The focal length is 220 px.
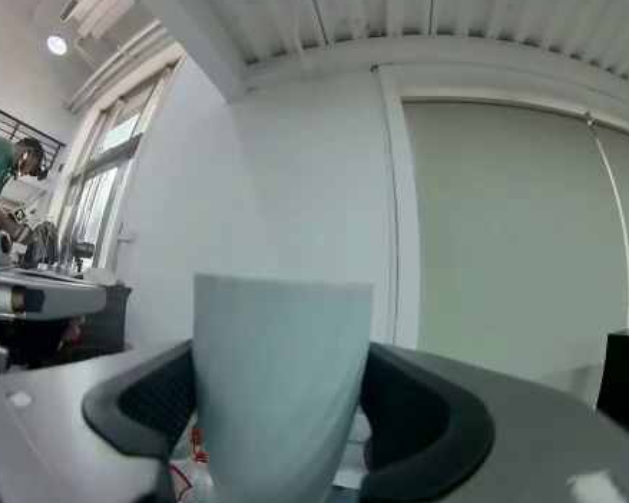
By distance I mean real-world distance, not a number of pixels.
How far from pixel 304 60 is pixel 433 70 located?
34.30 inches

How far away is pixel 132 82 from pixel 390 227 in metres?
5.46

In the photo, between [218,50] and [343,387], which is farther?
[218,50]

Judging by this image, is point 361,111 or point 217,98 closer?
point 361,111

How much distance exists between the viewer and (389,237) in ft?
3.35

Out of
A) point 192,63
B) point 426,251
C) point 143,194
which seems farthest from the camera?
point 192,63

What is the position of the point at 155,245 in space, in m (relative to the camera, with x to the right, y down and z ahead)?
(-1.182, -0.032, 1.351)

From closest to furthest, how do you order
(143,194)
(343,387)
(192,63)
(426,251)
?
(343,387), (426,251), (143,194), (192,63)

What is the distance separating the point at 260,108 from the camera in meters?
1.36

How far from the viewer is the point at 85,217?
2.28 metres

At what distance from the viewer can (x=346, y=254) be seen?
41.33 inches

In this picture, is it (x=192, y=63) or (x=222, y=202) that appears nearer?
(x=222, y=202)

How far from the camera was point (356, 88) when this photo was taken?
1.23 m

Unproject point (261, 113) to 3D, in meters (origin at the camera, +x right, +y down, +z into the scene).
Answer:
(-0.357, -0.991, 1.349)

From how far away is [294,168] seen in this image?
3.949 ft

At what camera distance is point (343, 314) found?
0.208 ft

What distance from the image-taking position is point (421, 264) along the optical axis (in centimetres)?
112.1

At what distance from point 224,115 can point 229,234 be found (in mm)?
1037

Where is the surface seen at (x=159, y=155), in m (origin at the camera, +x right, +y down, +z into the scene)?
(-1.401, -0.887, 1.562)

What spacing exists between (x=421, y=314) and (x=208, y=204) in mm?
1429

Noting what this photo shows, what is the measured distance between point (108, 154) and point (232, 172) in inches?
120.30

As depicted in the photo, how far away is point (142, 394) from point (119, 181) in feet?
11.26

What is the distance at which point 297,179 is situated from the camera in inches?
46.63
